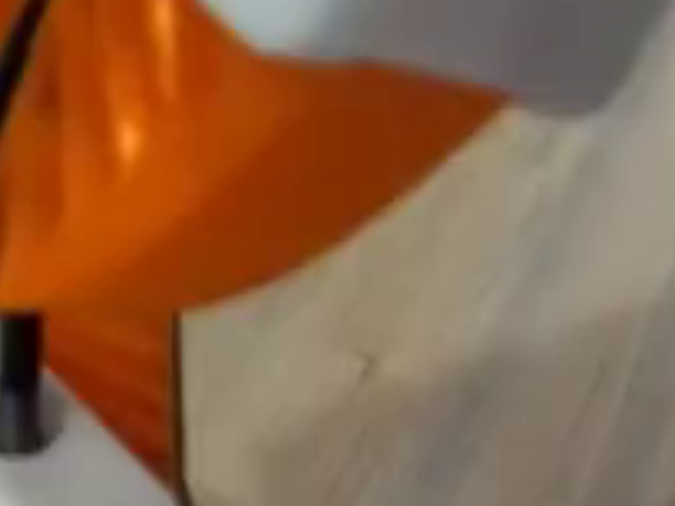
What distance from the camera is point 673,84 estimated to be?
545 millimetres

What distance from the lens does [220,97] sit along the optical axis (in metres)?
0.105

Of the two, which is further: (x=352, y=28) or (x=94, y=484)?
(x=94, y=484)

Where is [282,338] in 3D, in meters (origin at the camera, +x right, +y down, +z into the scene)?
(-0.018, 0.027, 0.392)

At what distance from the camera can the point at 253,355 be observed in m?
0.383

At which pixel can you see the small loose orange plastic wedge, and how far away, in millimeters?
[110,395], 129 millimeters

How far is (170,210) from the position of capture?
0.111 m

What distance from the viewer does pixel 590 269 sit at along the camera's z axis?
44.4cm

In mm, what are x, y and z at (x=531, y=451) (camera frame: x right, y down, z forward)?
(56, 58, 378)

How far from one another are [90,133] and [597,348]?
31.9 centimetres

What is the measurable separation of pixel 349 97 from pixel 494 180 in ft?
1.231

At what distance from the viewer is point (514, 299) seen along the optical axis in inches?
16.74

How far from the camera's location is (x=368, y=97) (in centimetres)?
10.2

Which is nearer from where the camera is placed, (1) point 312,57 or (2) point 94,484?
(1) point 312,57

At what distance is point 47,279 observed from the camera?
12.2cm

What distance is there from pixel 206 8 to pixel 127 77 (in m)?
0.019
